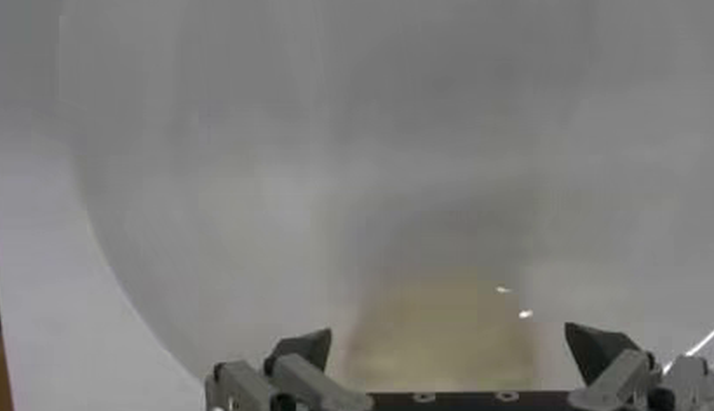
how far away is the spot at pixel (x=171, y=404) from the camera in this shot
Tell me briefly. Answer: Estimated at 26.3 cm.
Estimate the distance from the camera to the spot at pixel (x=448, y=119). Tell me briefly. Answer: About 24.3 cm.
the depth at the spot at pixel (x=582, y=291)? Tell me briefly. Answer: 25.0 cm from the camera.
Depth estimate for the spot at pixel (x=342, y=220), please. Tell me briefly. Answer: Maybe 24.9 cm.
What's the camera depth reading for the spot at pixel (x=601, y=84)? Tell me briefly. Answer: Depth: 23.9 cm.
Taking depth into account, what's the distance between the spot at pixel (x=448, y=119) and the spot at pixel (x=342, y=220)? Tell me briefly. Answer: I get 6.3 cm.
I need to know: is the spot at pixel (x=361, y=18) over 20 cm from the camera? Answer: yes
